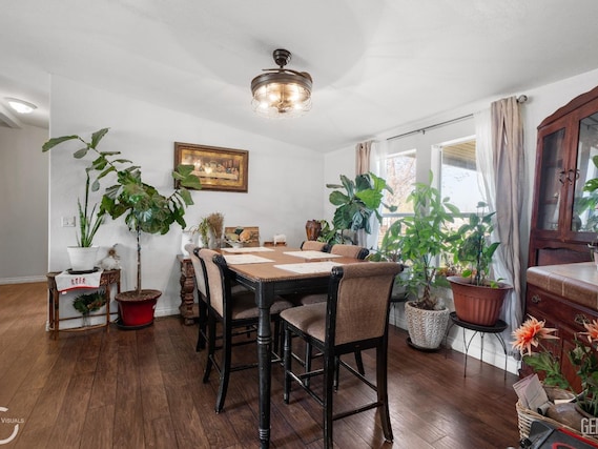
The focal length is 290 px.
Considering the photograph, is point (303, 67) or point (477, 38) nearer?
point (477, 38)

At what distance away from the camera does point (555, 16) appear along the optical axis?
157cm

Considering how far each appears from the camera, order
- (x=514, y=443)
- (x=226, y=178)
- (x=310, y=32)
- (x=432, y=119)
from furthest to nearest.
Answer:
(x=226, y=178) > (x=432, y=119) > (x=310, y=32) > (x=514, y=443)

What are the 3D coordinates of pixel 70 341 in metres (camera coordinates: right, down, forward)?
(-2.21, 1.13, 2.72)

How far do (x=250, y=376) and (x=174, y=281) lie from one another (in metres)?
1.85

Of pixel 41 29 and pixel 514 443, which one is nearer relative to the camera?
pixel 514 443

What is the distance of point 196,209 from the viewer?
145 inches

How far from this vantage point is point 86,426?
1602 mm

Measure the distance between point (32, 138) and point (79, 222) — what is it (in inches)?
119

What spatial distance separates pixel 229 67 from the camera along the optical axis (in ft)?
8.07

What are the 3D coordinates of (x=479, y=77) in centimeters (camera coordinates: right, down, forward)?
(132, -108, 221)

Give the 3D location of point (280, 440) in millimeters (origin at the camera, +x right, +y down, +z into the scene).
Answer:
(-106, 1163, 1576)

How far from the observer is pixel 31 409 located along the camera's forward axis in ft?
5.62

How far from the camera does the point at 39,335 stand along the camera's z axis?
2784mm

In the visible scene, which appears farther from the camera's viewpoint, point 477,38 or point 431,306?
point 431,306

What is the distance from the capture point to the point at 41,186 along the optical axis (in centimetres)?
482

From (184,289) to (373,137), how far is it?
2.94 m

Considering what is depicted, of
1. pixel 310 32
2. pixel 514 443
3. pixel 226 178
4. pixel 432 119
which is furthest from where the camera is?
pixel 226 178

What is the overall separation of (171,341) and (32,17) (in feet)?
9.41

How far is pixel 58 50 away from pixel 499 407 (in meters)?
4.39

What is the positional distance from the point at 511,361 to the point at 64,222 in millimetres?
4392

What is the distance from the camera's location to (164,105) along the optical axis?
3458 mm

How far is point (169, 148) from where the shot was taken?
3.54 m
